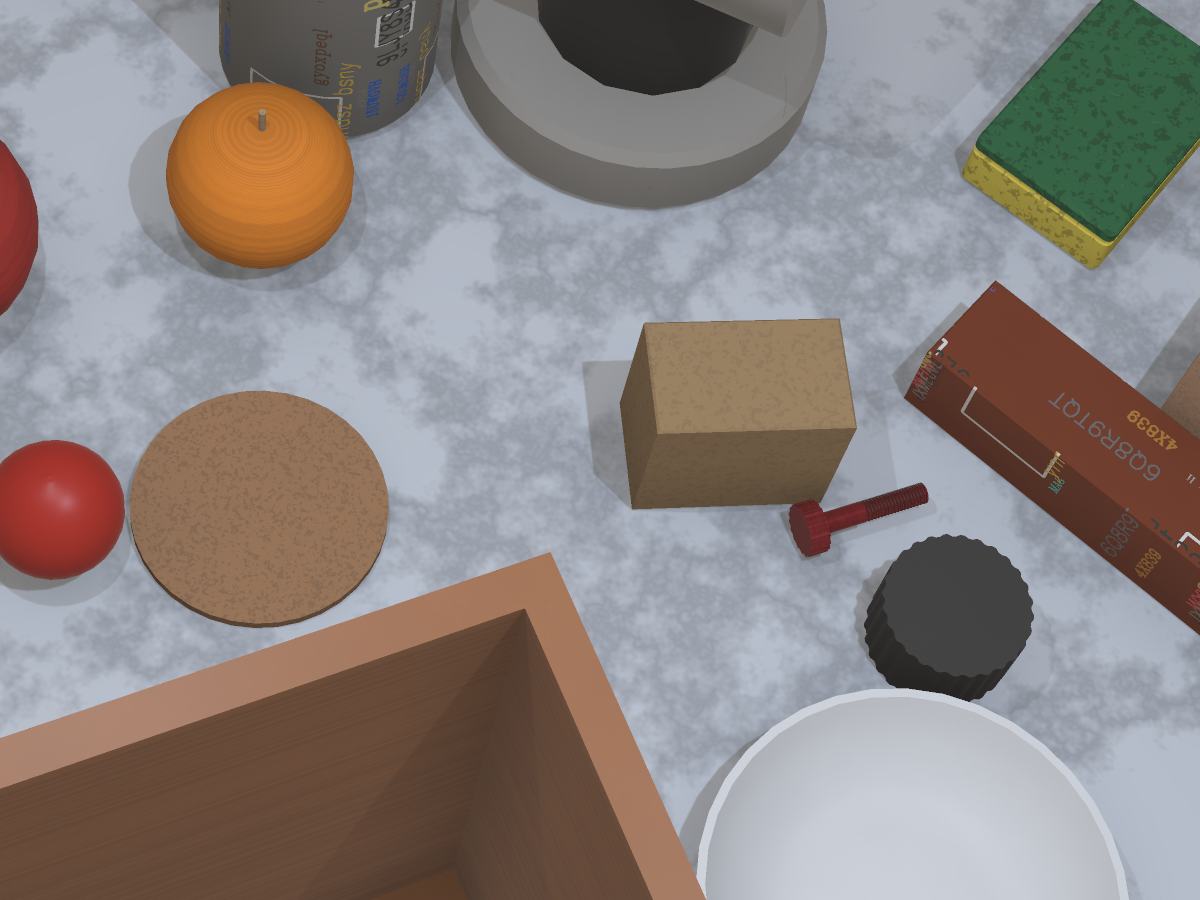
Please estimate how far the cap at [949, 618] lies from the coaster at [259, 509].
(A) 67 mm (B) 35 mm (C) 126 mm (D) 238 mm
(D) 238 mm

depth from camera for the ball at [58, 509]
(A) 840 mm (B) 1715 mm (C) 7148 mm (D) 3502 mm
(A) 840 mm

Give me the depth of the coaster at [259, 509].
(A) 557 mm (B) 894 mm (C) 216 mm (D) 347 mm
(B) 894 mm

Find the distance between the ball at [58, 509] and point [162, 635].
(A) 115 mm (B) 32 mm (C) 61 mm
(C) 61 mm

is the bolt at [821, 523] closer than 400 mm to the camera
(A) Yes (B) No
(B) No

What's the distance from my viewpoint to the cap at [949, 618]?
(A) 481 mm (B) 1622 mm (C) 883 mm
(C) 883 mm

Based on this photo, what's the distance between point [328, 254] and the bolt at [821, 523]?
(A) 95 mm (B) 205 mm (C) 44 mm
(B) 205 mm

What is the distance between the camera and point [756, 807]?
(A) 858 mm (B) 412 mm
(A) 858 mm

